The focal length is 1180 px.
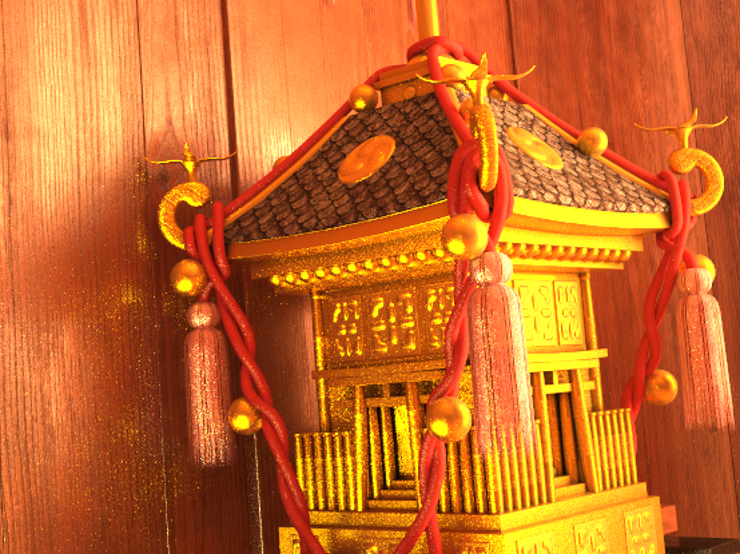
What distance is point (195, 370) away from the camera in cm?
164

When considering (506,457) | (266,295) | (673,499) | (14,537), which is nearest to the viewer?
(506,457)

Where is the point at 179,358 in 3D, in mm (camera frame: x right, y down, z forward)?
(-276, 118, 1703)

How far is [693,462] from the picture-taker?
2.84m

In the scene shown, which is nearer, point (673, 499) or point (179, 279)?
point (179, 279)

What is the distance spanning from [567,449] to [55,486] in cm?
68

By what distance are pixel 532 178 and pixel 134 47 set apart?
626 mm

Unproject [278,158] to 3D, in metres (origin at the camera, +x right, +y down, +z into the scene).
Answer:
(-0.13, -0.17, 1.72)

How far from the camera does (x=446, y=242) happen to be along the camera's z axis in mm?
1318

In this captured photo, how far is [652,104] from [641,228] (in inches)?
53.5

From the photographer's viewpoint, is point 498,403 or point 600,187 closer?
point 498,403

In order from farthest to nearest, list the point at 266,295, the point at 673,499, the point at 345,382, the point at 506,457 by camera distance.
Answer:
the point at 673,499 → the point at 266,295 → the point at 345,382 → the point at 506,457

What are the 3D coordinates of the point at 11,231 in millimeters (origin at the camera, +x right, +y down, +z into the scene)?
(-465, -59, 1517)

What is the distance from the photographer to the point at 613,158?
5.65 ft

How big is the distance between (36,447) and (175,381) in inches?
9.7

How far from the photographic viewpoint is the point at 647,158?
112 inches

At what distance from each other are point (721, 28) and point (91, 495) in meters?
2.14

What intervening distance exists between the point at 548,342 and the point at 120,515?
63cm

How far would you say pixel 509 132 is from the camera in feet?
5.22

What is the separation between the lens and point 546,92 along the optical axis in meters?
2.53

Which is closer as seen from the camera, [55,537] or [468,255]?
[468,255]

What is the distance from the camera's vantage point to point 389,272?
1539 millimetres

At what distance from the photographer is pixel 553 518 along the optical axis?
1501mm
